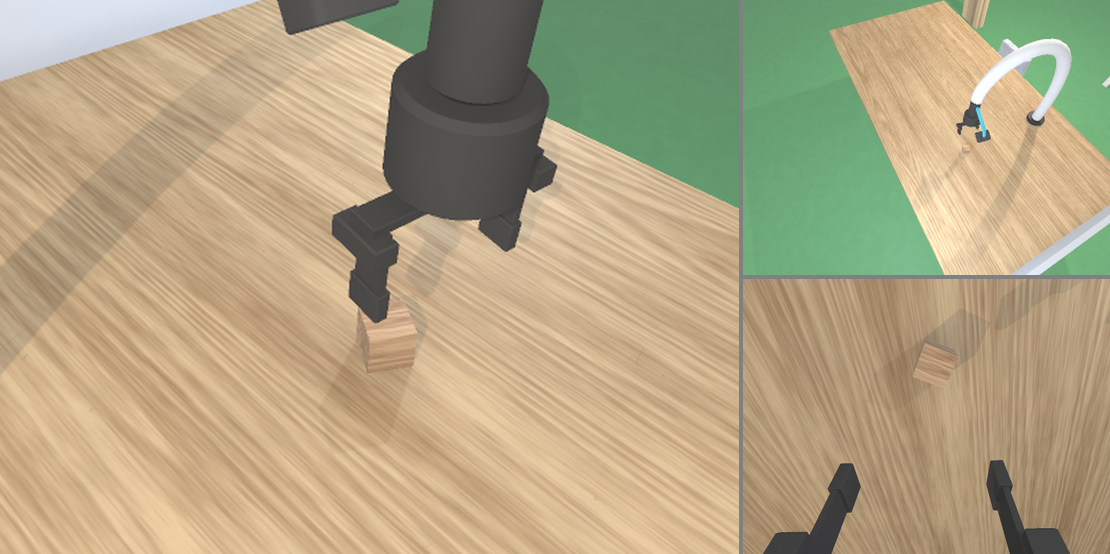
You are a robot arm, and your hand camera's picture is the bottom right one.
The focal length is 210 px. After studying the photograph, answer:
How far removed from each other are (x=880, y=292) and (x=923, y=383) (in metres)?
0.090

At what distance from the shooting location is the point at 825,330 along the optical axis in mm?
195

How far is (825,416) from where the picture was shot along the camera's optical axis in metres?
0.238

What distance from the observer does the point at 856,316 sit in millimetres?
189

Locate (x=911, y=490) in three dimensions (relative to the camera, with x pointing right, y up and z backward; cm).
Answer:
(-2.1, -10.6, -29.5)

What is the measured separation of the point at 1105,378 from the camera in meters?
0.215

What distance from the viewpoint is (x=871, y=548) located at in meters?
0.364

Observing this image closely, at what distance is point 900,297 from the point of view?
18.1 centimetres

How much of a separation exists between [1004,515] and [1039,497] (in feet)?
0.819

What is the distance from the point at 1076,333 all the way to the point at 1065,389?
5.8 centimetres

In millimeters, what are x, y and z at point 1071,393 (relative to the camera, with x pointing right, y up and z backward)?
(163, 26, -223)

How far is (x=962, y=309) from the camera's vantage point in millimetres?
185

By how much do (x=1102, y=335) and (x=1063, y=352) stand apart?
0.124 ft

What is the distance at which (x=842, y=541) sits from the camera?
13.91 inches

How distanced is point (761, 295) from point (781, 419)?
12.5 centimetres

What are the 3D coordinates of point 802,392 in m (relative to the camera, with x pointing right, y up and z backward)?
(-0.132, 0.025, -0.225)

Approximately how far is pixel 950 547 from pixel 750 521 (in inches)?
12.79

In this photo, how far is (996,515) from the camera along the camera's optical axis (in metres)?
0.324
